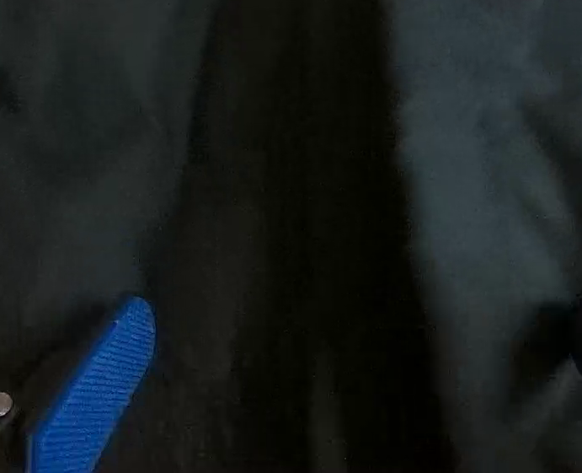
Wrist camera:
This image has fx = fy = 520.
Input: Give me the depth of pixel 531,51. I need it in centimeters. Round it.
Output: 14
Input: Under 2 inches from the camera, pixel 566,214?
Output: nope
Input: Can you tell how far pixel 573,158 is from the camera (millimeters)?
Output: 129
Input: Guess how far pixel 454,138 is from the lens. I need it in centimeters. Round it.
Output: 13
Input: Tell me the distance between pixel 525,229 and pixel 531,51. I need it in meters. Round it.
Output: 0.06
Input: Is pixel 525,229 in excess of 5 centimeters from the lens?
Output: yep
